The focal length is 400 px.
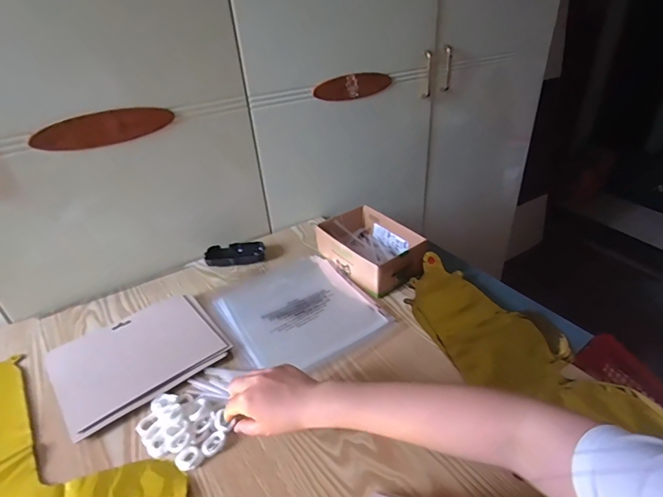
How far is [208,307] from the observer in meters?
0.700

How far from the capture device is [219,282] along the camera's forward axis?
2.542ft

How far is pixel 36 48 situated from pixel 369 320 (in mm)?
657

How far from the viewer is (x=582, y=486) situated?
277mm

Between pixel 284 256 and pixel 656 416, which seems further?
pixel 284 256

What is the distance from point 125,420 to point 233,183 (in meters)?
0.476

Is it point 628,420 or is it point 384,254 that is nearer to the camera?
point 628,420

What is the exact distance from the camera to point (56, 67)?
67.5 cm

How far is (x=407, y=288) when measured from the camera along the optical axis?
71.8 centimetres

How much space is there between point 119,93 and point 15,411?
502mm

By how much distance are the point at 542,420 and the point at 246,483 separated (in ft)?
1.066

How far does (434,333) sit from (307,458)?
0.882ft

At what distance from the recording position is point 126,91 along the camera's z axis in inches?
28.74

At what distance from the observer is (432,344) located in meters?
0.610

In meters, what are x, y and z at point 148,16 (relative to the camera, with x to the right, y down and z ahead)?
(-0.293, -0.375, 0.685)

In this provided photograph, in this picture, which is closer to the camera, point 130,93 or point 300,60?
point 130,93

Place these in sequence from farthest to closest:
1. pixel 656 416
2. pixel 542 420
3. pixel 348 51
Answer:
pixel 348 51, pixel 656 416, pixel 542 420

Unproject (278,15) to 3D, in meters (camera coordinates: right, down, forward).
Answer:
(-0.141, -0.635, 1.119)

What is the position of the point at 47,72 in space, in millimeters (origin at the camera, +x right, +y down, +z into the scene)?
(-435, -271, 671)

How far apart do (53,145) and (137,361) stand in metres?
0.335

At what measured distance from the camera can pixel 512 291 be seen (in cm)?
73.4

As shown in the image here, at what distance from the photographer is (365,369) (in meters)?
0.576

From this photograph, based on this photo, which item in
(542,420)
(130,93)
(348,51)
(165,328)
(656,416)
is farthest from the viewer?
(348,51)
